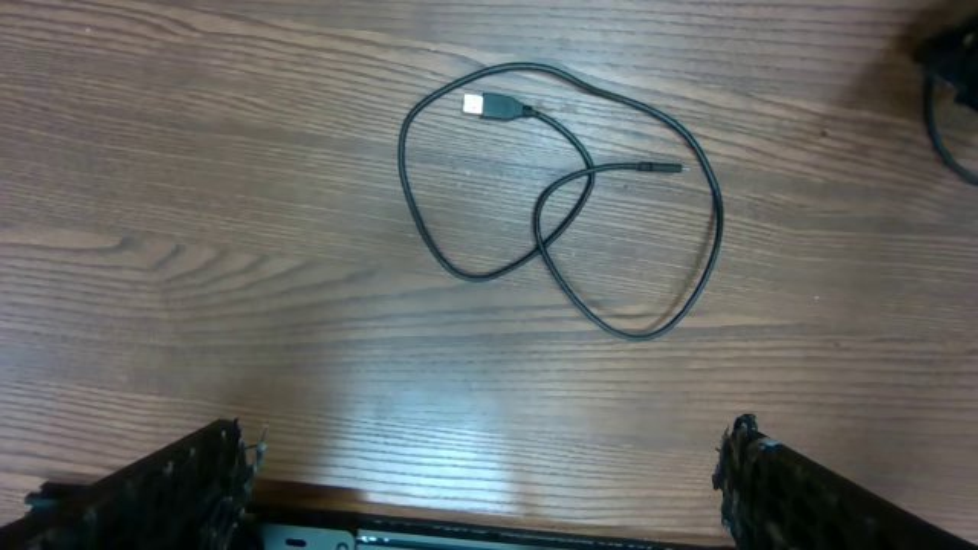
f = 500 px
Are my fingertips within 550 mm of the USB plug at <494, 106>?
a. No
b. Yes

b

